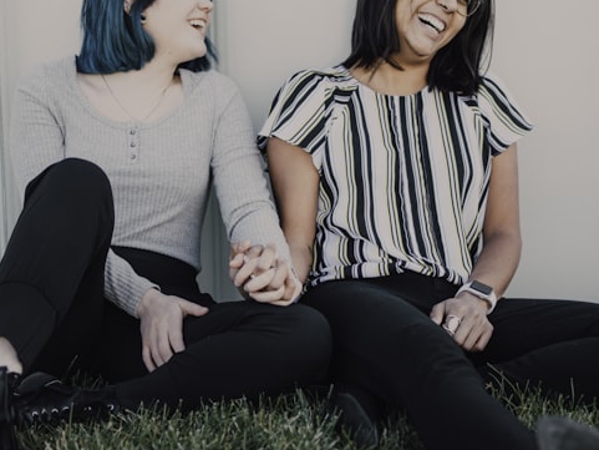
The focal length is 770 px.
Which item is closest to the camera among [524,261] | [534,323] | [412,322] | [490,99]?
[412,322]

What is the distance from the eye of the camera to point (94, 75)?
1864mm

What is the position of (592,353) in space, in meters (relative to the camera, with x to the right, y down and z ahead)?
(0.57, 0.25, 1.51)

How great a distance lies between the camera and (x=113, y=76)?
1.87m

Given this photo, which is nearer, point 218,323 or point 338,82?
point 218,323

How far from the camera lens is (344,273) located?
5.78ft

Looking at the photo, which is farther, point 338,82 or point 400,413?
point 338,82

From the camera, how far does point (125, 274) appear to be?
1.66 m

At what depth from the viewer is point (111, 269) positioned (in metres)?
1.65

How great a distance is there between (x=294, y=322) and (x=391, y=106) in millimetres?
674

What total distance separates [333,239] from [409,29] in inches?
21.4

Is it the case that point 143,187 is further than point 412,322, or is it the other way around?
point 143,187

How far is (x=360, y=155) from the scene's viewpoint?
6.04 ft

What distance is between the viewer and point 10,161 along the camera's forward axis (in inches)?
88.9

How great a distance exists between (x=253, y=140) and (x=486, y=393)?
0.94m

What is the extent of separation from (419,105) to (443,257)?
39 centimetres

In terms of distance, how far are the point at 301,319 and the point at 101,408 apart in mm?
408

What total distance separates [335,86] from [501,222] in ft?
1.77

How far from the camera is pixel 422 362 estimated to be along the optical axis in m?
1.26

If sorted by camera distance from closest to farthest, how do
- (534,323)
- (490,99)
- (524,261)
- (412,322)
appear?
1. (412,322)
2. (534,323)
3. (490,99)
4. (524,261)

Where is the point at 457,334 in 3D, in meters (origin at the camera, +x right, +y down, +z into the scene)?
(0.32, 0.22, 1.55)

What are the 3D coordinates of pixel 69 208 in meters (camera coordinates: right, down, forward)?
(-0.41, -0.03, 1.38)

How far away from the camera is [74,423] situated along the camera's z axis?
1.44 m
